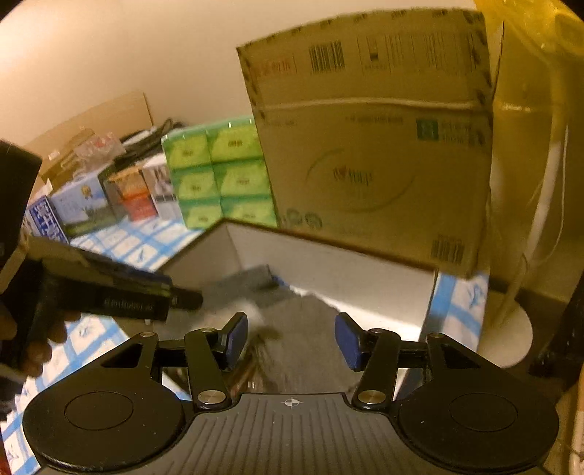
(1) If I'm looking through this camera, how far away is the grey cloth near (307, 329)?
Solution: 13.1 inches.
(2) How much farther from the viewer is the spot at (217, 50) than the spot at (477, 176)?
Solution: 28.1 inches.
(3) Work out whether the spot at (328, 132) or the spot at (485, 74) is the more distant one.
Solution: The spot at (328, 132).
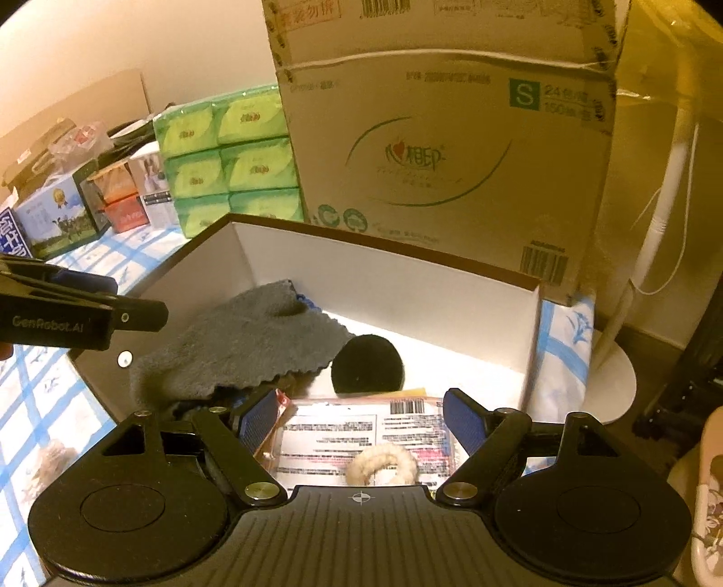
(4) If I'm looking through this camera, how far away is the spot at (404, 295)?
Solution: 12.5 inches.
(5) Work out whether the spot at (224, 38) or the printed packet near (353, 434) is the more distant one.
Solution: The spot at (224, 38).
